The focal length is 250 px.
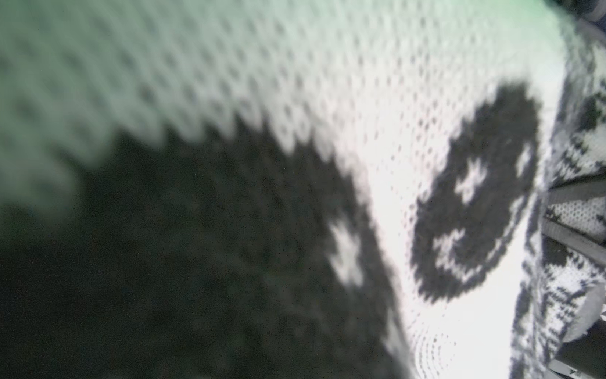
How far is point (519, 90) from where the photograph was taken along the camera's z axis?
75mm

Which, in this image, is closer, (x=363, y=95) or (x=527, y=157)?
(x=363, y=95)

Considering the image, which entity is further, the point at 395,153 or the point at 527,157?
the point at 527,157

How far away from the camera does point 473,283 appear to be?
10.4 centimetres

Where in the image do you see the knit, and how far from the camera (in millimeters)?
(377,103), 57 millimeters

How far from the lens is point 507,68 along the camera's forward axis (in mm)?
71

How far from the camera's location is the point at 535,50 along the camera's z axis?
0.244 feet

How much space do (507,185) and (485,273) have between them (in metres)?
0.041

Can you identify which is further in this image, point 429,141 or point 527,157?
point 527,157

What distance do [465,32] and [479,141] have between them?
0.031 meters

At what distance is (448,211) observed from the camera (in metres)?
0.081

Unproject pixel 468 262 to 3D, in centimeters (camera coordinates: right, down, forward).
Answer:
(6.8, 2.8, 9.6)

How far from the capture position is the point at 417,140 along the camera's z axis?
0.214 feet

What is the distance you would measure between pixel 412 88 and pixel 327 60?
23 millimetres

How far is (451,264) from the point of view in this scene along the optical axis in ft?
0.304

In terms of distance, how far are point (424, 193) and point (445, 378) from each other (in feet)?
0.176

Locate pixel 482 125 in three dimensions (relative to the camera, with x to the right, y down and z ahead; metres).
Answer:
(0.056, -0.018, 0.073)

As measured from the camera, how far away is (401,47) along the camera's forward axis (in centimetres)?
5.6
